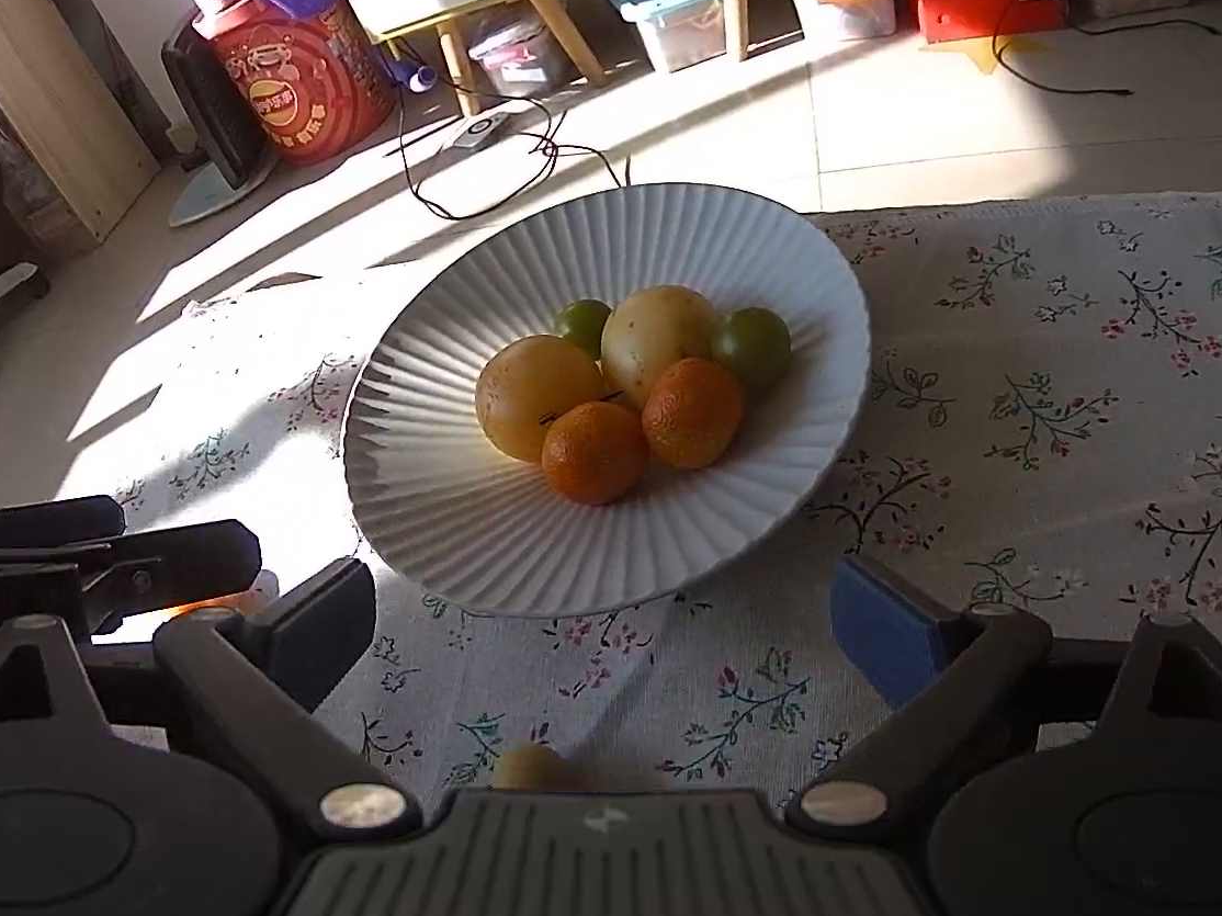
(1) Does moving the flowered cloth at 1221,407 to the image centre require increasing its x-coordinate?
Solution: no
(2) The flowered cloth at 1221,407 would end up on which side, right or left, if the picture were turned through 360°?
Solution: right
